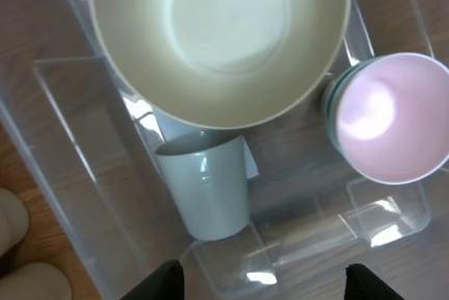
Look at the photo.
For alignment with the container @ (438,231), what lateral step should the arm take? Reply in plain English.
0.179 m to the right.
Tell me whether the jaws would still fall short of the container @ (438,231) once pushed 0.49 m along their axis. True or false?
false
